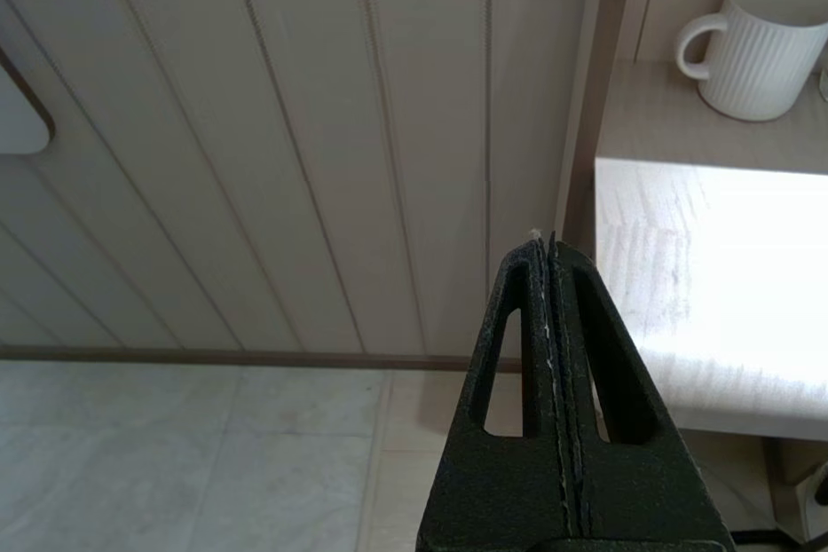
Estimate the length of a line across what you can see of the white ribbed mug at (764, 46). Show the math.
Real size ≈ 10.8 cm
Opposite edges: (705, 15), (810, 71)
Apparent size = sqrt((810 - 705)^2 + (71 - 15)^2) = 119 px
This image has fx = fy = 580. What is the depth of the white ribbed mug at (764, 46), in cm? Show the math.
Depth = focal length * real size / apparent size = 580 * 10.8 / 119 = 52.6 cm
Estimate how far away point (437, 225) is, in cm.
87.5
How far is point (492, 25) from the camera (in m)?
0.609
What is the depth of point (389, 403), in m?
1.211
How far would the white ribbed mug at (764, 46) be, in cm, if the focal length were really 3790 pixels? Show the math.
Depth = focal length * real size / apparent size = 3790 * 10.8 / 119 = 344.0 cm
